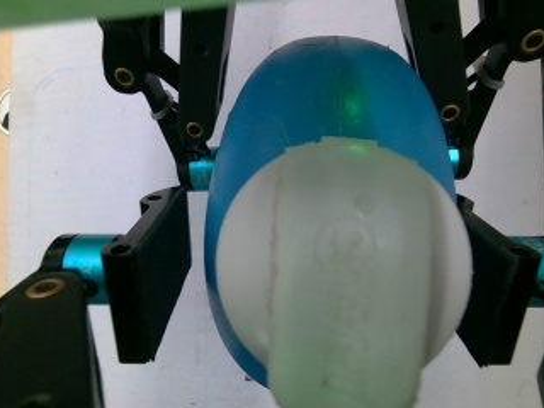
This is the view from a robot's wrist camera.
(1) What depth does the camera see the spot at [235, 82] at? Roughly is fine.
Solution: 35 centimeters from the camera.
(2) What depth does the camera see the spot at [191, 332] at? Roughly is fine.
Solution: 34 centimeters from the camera.
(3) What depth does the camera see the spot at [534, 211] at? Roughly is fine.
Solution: 32 centimeters from the camera.
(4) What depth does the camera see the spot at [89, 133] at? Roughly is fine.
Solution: 36 centimeters from the camera.
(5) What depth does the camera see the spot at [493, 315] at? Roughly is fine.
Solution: 8 centimeters from the camera.
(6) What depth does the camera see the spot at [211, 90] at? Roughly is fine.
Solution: 11 centimeters from the camera.
